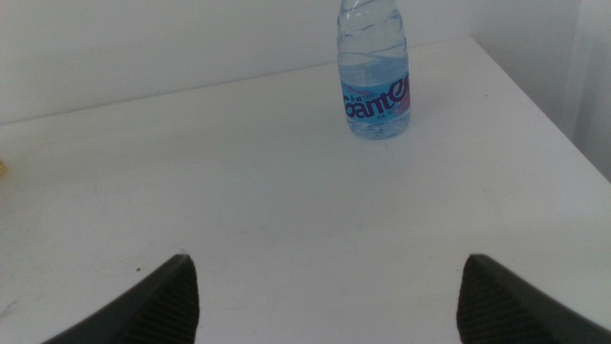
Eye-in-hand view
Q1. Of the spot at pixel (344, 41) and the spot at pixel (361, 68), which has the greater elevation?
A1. the spot at pixel (344, 41)

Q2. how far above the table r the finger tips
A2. 144 millimeters

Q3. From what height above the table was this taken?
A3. 239 millimeters

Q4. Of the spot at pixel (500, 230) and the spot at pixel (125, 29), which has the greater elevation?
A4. the spot at pixel (125, 29)

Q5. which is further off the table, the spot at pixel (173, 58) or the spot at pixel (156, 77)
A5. the spot at pixel (173, 58)

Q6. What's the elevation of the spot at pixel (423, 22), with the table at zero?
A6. 31 millimeters

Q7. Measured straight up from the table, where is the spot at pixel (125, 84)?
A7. 18 millimeters

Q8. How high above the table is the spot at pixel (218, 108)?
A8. 0 millimeters

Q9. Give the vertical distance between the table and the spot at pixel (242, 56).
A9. 30 millimeters

